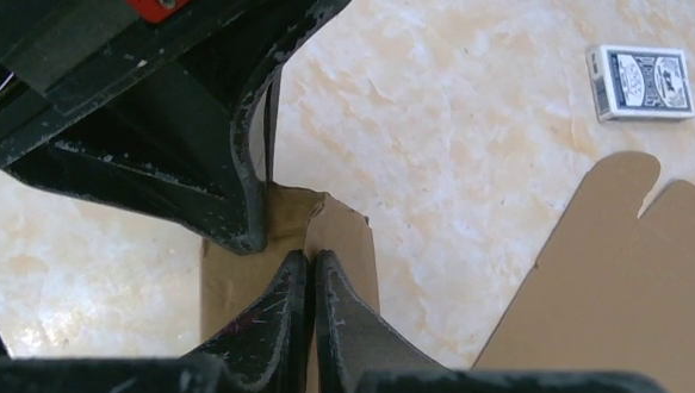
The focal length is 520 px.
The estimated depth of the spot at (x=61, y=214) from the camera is 0.331 metres.
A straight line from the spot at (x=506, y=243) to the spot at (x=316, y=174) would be 0.161 metres long.
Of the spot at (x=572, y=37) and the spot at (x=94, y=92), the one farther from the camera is the spot at (x=572, y=37).
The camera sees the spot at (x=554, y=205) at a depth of 0.433 metres.
